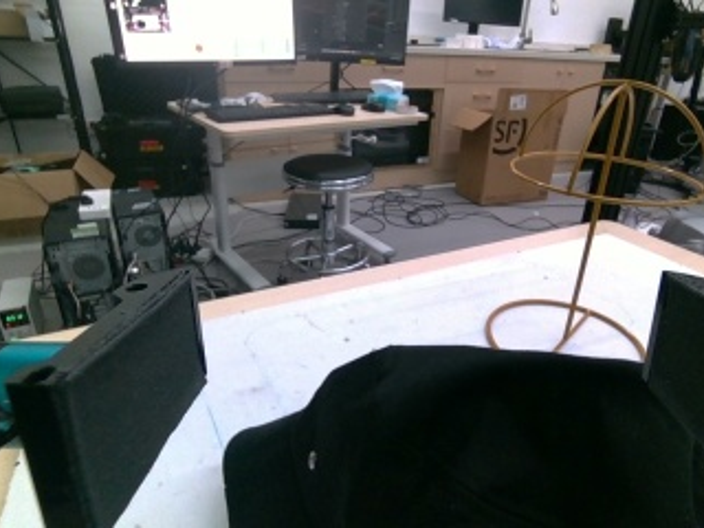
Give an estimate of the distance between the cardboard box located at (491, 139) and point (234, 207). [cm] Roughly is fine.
Roughly 145 cm.
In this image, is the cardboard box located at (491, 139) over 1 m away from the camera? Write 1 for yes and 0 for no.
1
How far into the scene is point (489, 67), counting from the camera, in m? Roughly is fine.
Roughly 2.81 m.
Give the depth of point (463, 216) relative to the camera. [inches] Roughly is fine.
Roughly 101 in.
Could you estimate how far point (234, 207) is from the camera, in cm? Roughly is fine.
Roughly 261 cm.
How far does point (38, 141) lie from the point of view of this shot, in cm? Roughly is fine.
Roughly 271 cm.
